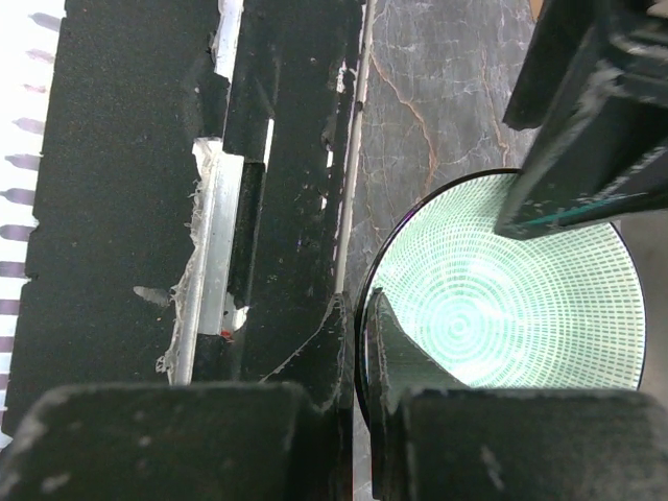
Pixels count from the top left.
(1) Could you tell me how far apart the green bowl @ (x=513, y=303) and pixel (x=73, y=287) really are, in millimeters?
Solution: approx 155 millimeters
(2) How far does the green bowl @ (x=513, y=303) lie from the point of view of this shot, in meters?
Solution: Around 0.174 meters.
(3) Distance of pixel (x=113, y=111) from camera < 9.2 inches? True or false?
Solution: True.
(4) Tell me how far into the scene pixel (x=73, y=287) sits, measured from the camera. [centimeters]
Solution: I'd say 14.7 centimeters.
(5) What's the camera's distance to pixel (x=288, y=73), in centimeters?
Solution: Approximately 18.8 centimeters.
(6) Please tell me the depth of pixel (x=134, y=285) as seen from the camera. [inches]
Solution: The depth is 6.1 inches.
